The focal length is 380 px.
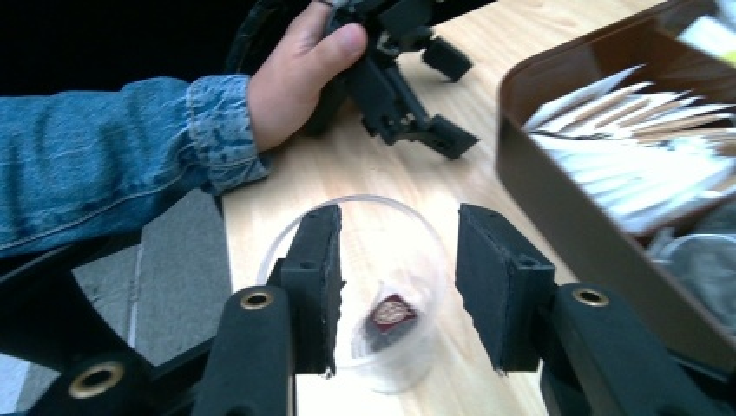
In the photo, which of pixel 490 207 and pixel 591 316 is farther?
pixel 490 207

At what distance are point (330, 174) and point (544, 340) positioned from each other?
0.793ft

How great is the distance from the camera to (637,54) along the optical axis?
253 millimetres

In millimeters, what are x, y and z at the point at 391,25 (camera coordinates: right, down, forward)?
(16, -116, 237)

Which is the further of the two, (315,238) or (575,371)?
(315,238)

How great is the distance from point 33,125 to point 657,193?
36.9 centimetres

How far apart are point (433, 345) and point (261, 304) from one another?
15.8cm

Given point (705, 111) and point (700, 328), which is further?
point (705, 111)

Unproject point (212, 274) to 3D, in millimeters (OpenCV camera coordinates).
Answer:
(-440, 188, 1076)

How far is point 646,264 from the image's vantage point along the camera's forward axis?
0.146 meters

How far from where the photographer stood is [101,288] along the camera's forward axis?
113.7cm

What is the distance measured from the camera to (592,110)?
0.758ft

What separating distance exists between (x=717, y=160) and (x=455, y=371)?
160 mm

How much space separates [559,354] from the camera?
0.227 feet

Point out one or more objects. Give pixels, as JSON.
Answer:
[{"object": "small dark packet", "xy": [393, 314]}, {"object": "clear plastic cup", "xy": [374, 286]}]

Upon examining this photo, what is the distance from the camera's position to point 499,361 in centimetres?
8.0

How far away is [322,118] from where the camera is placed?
30.7 cm

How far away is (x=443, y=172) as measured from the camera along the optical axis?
27.6cm
